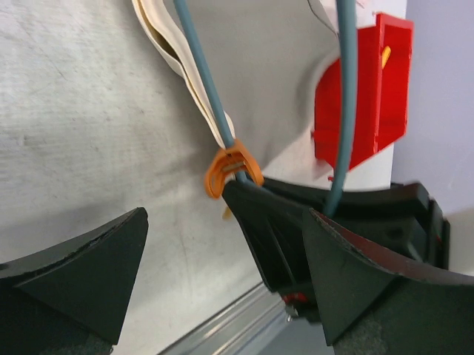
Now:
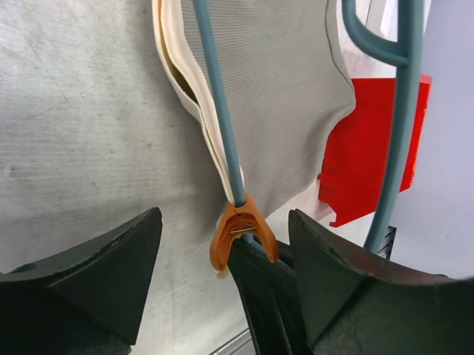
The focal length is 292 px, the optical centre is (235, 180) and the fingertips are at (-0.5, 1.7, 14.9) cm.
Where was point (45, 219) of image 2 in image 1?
[59, 182]
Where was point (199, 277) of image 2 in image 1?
[206, 234]
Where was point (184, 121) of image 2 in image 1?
[171, 87]
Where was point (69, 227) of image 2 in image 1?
[81, 188]
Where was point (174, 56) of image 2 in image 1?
[153, 20]
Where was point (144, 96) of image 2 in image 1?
[130, 67]
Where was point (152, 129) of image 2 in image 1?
[142, 96]
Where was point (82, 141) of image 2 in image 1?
[81, 111]
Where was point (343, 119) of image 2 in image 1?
[329, 67]
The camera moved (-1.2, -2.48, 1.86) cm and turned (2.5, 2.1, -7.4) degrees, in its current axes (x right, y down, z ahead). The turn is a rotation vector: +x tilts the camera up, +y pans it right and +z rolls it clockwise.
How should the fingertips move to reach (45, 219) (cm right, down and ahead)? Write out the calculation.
Match in image 1: (59, 182)
Lens distortion: small
With the camera's turn undone = (59, 182) rotated by (-2.5, -2.1, 7.4) degrees = (45, 171)
Parallax in y = 171 − 219 = -48 px
Pixels from centre = 171 − 180 = -9 px
Depth = (focal length × move down − pixels from centre × move ahead) / parallax = (292 × (-2.48) − (-9) × 1.86) / (-48) = (-724.16 − (-16.74)) / (-48) = -707.42 / (-48) = 14.7 cm
Right of the camera = (x − centre x) × depth / focal length = (45 − 235) × 14.7 / 292 = -9.6 cm
Down from the camera = (y − centre y) × depth / focal length = (219 − 180) × 14.7 / 292 = 2.0 cm
From the fingertips = (right, down, depth) − fingertips = (-9.6, 2.0, 14.7) − (-0.5, 1.7, 14.9) = (-9.1, 0.3, -0.2) cm
Between the fingers? no
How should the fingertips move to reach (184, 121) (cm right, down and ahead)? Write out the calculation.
Match in image 1: (171, 87)
Lens distortion: small
With the camera's turn undone = (171, 87) rotated by (-2.5, -2.1, 7.4) degrees = (172, 92)
Parallax in y = 92 − 121 = -29 px
Pixels from centre = 92 − 180 = -88 px
Depth = (focal length × move down − pixels from centre × move ahead) / parallax = (292 × (-2.48) − (-88) × 1.86) / (-29) = (-724.16 − (-163.68)) / (-29) = -560.48 / (-29) = 19.3 cm
Right of the camera = (x − centre x) × depth / focal length = (184 − 235) × 19.3 / 292 = -3.4 cm
Down from the camera = (y − centre y) × depth / focal length = (121 − 180) × 19.3 / 292 = -3.9 cm
From the fingertips = (right, down, depth) − fingertips = (-3.4, -3.9, 19.3) − (-0.5, 1.7, 14.9) = (-2.9, -5.6, 4.4) cm
Between the fingers? no
